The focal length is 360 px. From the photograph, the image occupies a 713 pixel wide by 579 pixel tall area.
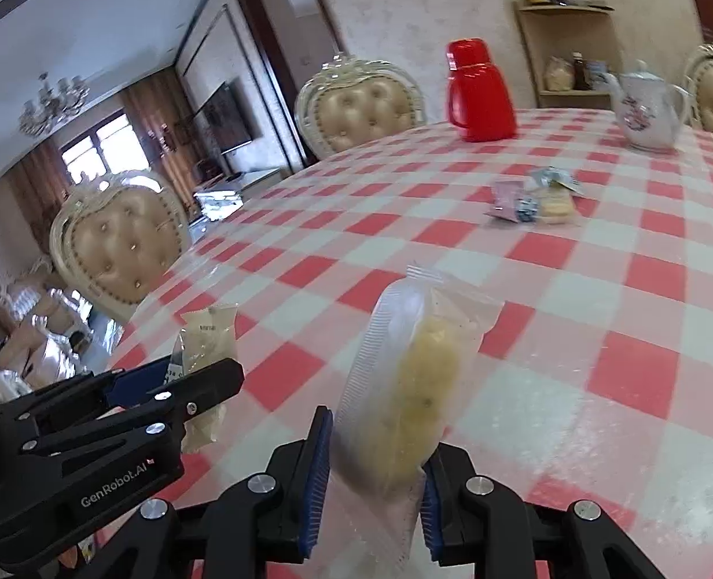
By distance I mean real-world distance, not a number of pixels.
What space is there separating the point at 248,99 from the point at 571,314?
349.1 cm

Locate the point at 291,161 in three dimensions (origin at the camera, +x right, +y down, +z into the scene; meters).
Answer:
(-0.570, -1.144, 2.985)

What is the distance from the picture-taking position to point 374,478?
9.1cm

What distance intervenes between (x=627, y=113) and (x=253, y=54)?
2.884 metres

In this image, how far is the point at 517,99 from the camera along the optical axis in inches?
46.59

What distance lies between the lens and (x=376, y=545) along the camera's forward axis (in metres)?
0.098

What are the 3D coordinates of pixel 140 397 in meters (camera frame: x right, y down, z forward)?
(-0.116, 0.053, 0.158)

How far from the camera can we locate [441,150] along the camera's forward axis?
27.63 inches

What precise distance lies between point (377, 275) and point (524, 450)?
221 mm

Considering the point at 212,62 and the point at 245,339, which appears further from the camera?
the point at 212,62

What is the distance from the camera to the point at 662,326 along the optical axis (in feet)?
0.577

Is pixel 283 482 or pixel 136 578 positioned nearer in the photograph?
pixel 136 578

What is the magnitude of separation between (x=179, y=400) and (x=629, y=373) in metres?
0.236

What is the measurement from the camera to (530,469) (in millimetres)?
143

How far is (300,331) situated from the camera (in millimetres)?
306

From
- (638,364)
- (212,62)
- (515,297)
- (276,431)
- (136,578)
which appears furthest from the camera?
(212,62)

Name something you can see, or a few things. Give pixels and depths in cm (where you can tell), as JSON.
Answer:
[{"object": "red flask", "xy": [479, 93], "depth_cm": 62.6}, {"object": "clear-wrapped pale biscuit packet", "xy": [415, 385]}, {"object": "white flowered teapot", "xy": [647, 110]}]

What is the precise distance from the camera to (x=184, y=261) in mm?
635
